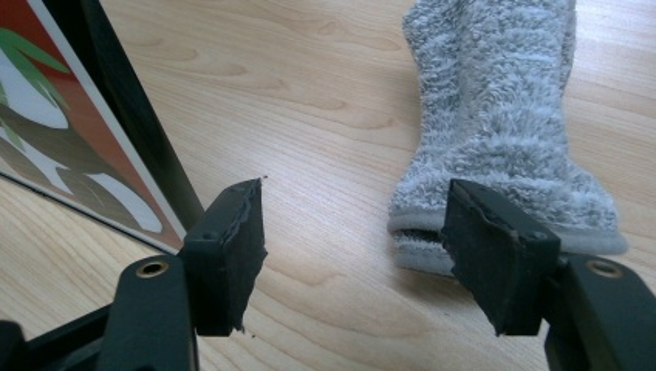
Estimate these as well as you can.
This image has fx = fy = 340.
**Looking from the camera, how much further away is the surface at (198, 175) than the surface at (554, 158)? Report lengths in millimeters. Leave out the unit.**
100

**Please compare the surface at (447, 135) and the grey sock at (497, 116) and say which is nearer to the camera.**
grey sock at (497, 116)

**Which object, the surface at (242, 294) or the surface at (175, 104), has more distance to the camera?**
surface at (175, 104)

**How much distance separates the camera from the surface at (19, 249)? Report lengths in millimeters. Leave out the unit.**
217

